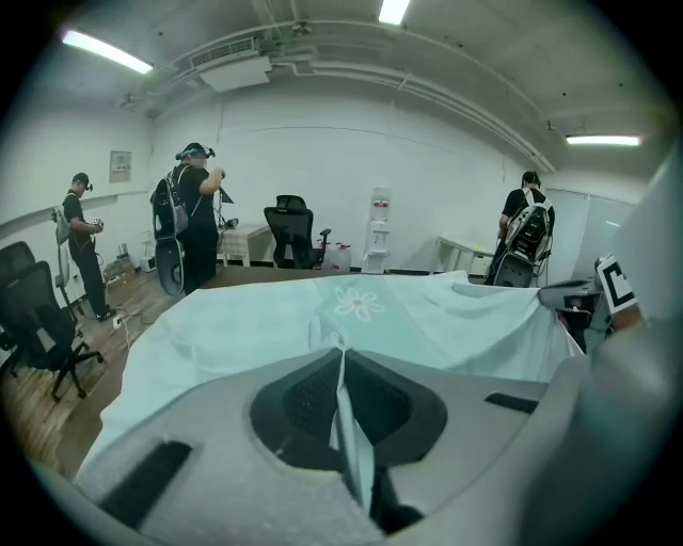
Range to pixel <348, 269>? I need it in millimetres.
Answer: 2181 millimetres
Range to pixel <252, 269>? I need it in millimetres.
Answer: 599 millimetres
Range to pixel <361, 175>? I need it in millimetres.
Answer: 2030 millimetres
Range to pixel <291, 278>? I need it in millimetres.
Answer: 557 millimetres
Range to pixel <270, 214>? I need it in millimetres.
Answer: 1418 millimetres
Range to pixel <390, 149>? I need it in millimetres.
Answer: 1901 millimetres
